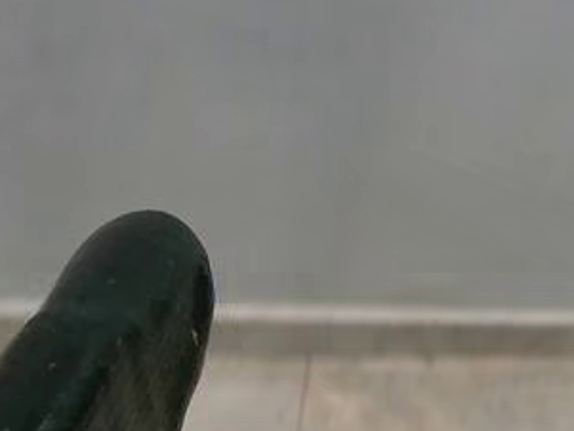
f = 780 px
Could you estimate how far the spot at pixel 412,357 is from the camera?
approx. 1.041 metres
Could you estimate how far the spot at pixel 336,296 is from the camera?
approx. 0.970 metres
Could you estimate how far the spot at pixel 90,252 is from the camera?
approx. 0.095 metres
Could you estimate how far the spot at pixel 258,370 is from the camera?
approx. 0.994 metres
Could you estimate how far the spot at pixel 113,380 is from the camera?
approx. 0.071 metres
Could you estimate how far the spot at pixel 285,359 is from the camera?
approx. 1.012 metres
